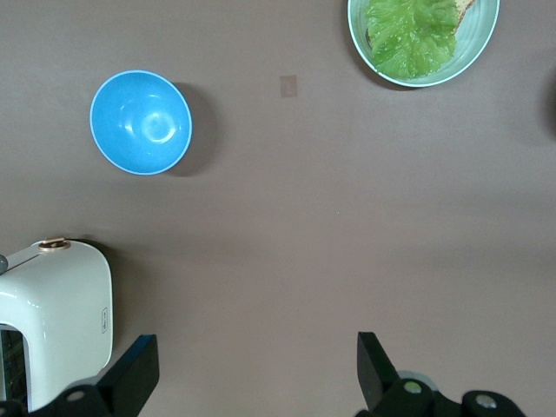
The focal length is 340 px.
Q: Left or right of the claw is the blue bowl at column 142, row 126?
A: Left, no doubt.
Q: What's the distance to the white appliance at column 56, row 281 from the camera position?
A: Depth: 42.7 centimeters.
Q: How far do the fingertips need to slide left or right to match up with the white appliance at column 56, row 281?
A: Best guess: 27.6 centimeters left.
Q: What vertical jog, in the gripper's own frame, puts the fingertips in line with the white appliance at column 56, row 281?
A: The gripper should go 5.0 centimeters down.
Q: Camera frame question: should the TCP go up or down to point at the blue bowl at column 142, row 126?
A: Up, as the camera sees it.
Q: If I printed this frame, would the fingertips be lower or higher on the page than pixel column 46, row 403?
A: The fingertips are higher in the frame.
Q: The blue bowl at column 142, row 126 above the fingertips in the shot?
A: Yes.
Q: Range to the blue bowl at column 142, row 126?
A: Approximately 49.1 centimeters.
